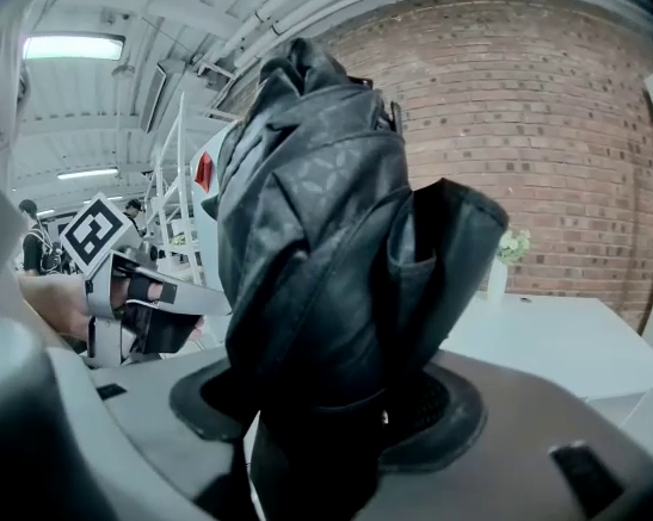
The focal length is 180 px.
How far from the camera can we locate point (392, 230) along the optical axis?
64mm

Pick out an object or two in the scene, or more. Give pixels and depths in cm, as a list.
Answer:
- umbrella (315, 236): 6.3 cm

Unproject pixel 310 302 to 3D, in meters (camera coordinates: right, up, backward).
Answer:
(-0.005, -0.015, -0.063)

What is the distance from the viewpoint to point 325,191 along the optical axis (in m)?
0.06

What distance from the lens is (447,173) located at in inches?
27.64

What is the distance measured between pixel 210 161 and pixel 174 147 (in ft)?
2.89

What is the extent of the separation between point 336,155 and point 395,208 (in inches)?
1.18

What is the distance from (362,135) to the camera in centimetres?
6.0

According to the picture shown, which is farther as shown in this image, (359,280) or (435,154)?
(435,154)

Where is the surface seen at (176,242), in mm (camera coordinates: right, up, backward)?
(-1094, 117, -1088)

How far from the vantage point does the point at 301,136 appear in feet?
0.20

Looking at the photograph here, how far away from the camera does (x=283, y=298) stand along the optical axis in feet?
0.21

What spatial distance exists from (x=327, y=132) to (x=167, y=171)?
2.14 meters

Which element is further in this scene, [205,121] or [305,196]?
[205,121]

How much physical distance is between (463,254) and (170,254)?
6.630 feet

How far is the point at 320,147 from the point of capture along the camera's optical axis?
60mm

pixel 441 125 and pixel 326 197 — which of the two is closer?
pixel 326 197

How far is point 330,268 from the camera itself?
6.2cm
